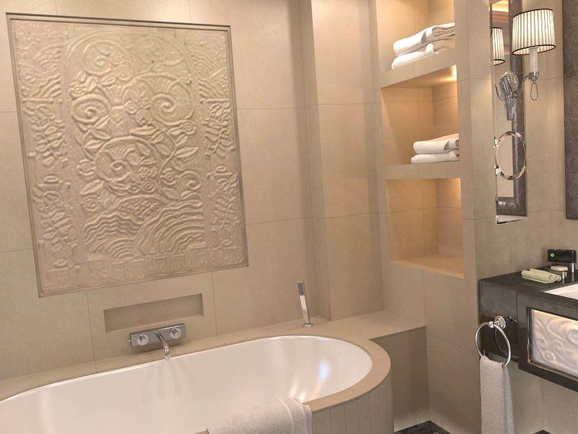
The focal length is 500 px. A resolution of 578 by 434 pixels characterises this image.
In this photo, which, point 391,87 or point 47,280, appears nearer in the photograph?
point 47,280

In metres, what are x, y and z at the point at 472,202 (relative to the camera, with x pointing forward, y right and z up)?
(2.31, 0.85, 0.07)

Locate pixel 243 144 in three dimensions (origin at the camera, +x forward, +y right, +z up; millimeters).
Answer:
(2780, -252, 403)

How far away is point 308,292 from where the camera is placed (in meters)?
3.00

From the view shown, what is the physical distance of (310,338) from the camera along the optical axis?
8.86 ft

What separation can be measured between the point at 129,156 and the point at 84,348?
985 millimetres

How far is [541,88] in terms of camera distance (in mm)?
2446

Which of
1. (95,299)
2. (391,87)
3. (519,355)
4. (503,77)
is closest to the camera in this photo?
(519,355)

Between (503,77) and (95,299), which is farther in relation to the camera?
(95,299)

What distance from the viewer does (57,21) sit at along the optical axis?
2388 millimetres

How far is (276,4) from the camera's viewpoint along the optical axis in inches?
111

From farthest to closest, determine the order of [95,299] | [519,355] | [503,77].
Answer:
[95,299] > [503,77] > [519,355]

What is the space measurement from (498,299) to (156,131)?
1856 mm

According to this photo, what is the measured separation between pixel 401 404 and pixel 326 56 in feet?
6.37

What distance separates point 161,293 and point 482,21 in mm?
2045

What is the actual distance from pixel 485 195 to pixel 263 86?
1.32 metres

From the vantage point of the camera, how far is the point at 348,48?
2853mm

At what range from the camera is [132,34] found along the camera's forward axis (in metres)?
2.53

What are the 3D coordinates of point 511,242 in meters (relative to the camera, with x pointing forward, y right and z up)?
(2.42, 1.08, -0.12)

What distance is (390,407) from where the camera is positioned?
2.15 m

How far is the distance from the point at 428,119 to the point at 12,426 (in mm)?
2663

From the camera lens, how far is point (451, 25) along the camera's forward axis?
99.1 inches

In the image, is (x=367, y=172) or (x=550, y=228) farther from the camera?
(x=367, y=172)
